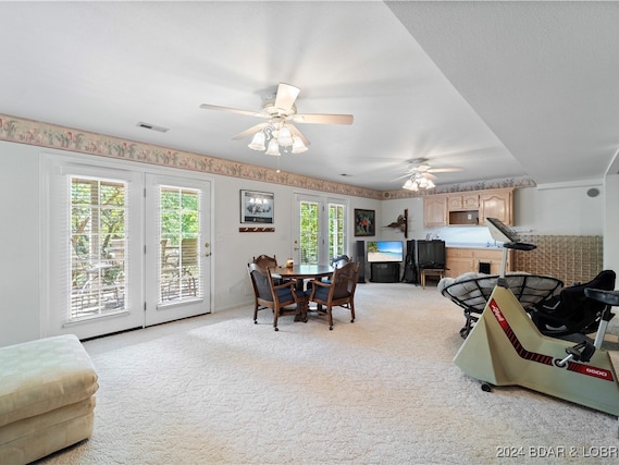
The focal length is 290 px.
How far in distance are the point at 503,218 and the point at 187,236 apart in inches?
242

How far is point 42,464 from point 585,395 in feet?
11.0

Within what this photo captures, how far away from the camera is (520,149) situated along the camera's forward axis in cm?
338

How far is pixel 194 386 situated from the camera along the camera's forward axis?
228 cm

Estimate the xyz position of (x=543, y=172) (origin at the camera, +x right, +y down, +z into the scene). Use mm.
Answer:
(3819, -979, 4769)

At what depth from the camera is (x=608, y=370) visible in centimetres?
192

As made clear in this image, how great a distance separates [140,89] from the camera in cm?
226

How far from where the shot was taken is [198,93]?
2.31 meters

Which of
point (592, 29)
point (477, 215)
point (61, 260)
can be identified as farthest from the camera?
point (477, 215)

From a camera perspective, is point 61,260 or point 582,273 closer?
point 61,260

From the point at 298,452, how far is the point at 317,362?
1.13 meters

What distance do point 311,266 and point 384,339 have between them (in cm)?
166

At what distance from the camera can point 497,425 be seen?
185 cm

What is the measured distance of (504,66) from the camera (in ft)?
5.42

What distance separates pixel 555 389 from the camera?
2.09 meters

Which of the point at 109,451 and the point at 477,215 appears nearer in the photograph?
the point at 109,451

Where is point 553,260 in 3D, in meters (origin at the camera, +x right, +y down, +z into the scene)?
(4.76, 0.55, 5.71)

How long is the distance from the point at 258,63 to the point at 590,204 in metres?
6.65

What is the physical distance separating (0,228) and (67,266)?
0.65 metres

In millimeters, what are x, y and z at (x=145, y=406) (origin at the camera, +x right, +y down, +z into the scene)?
(-1174, 1242, 2017)

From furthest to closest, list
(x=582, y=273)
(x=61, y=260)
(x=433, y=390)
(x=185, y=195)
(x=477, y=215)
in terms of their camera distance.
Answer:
1. (x=477, y=215)
2. (x=582, y=273)
3. (x=185, y=195)
4. (x=61, y=260)
5. (x=433, y=390)

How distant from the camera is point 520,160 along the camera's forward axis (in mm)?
3929

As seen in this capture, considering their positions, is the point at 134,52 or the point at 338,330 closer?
the point at 134,52
